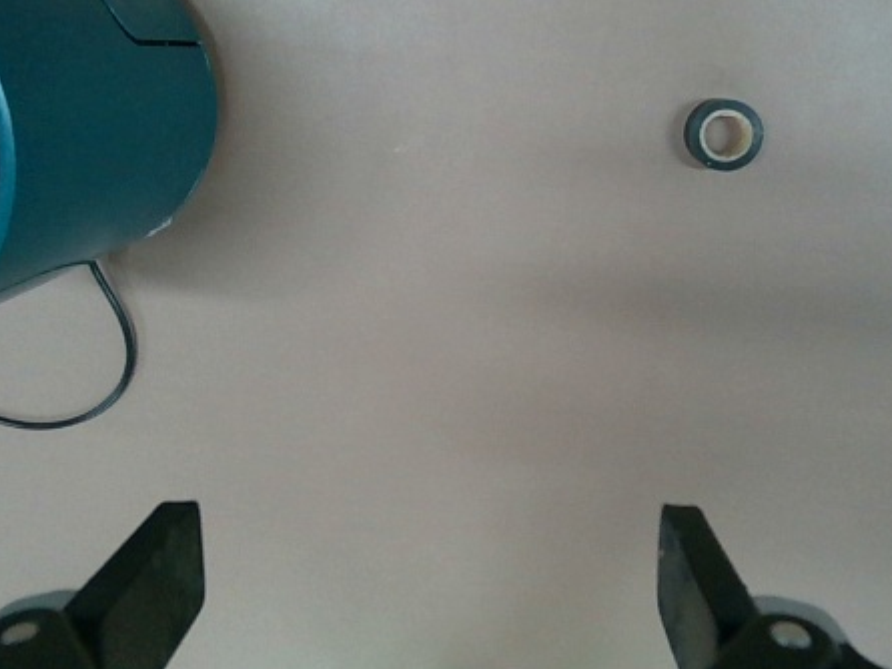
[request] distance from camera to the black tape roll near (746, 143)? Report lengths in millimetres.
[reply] Maybe 570 mm.
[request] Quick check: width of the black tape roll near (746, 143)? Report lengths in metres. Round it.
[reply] It measures about 0.06 m.
